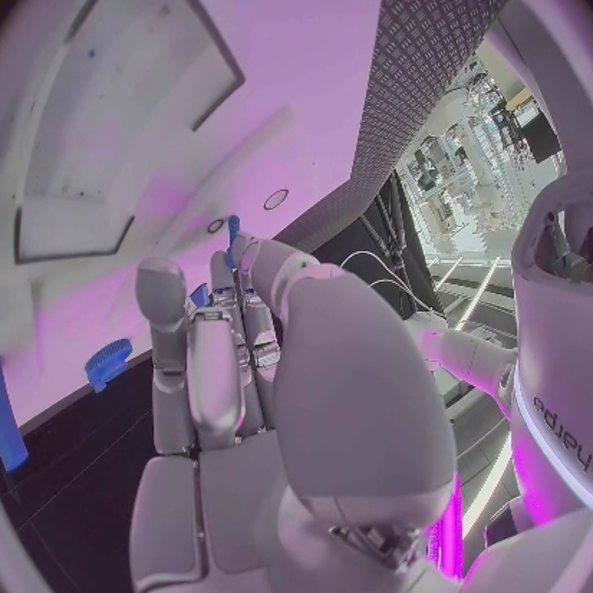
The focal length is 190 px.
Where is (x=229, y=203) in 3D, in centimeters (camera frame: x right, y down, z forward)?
(-4.1, -4.6, 11.0)

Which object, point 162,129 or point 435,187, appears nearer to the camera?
point 162,129

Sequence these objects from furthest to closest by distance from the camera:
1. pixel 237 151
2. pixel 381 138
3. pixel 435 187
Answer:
pixel 435 187
pixel 381 138
pixel 237 151

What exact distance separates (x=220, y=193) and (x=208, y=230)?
0.031 metres

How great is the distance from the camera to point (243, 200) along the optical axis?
4.68 inches

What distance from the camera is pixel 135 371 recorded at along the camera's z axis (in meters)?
0.627

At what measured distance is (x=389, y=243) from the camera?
0.644 meters

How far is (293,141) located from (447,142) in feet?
11.599

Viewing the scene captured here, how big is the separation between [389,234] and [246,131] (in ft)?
2.271

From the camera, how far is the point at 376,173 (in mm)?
265

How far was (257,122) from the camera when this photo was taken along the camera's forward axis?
72 millimetres

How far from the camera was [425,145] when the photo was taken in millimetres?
2438

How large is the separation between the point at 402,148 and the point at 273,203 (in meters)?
0.201

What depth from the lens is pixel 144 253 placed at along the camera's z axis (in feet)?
0.289

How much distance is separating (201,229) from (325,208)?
0.698ft

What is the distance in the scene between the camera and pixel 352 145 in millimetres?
151

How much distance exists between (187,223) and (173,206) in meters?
0.022

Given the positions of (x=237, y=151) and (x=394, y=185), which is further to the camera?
(x=394, y=185)

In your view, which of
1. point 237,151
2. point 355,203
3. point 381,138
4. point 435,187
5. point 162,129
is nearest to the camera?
point 162,129

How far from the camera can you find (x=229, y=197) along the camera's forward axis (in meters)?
0.104

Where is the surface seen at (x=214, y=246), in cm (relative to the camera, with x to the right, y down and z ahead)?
(-6.5, -3.2, 14.5)

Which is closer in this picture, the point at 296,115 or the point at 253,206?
the point at 296,115

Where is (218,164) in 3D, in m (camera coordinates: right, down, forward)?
(-0.035, -0.048, 0.076)
